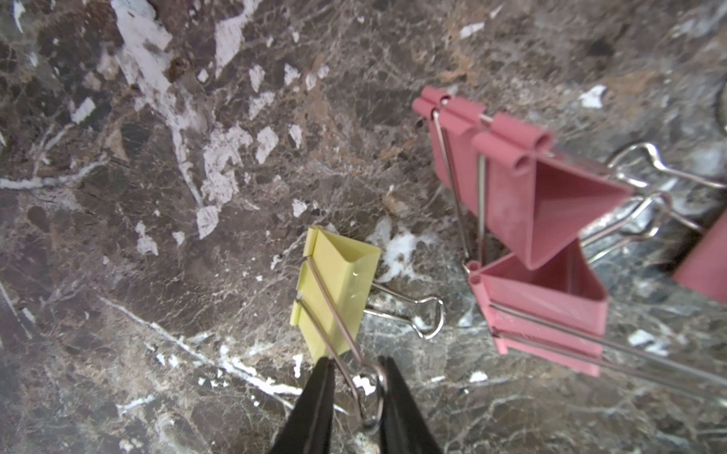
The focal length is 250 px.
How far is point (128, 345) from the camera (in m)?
0.17
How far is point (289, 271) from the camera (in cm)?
12.9
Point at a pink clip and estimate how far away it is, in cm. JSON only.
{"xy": [559, 292], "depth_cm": 6.9}
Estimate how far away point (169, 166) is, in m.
0.13
